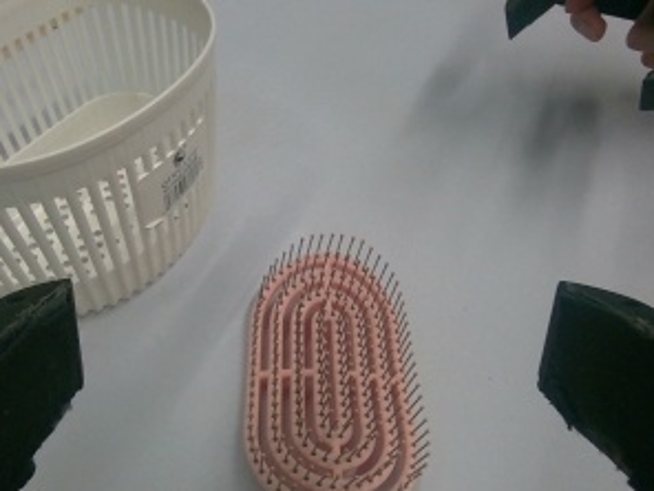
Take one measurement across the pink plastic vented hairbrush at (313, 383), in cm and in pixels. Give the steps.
Actual size ≈ 7.9 cm
Edge pixels: (248, 383), (418, 383)
Size in the image = 418 − 248 = 170 px
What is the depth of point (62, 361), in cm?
8.2
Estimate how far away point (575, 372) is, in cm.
8.0
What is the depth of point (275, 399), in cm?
20.2
